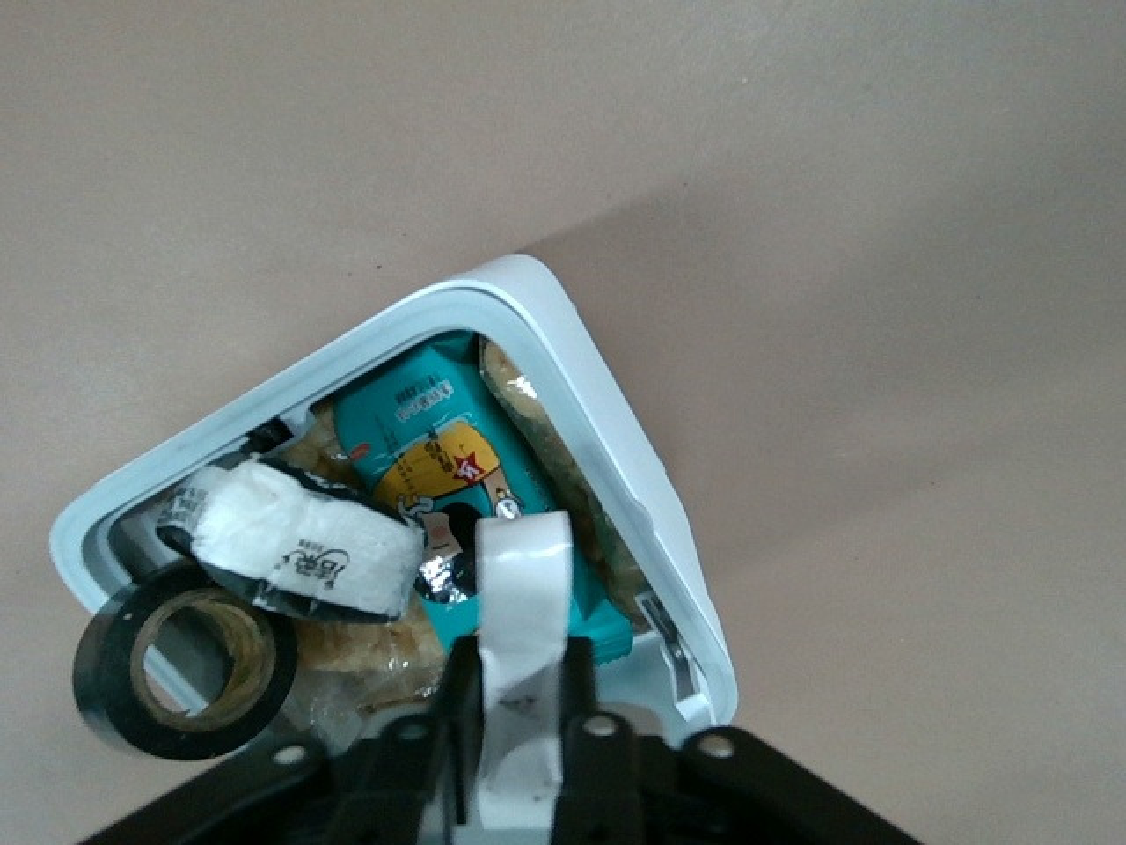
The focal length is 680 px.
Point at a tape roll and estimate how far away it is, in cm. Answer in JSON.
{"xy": [176, 669], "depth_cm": 19.7}
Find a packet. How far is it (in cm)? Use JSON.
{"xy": [289, 543], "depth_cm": 17.0}
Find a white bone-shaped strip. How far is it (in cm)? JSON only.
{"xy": [523, 599], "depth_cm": 14.2}
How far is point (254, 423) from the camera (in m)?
0.166
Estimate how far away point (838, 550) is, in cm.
30.4
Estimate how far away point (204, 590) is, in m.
0.191
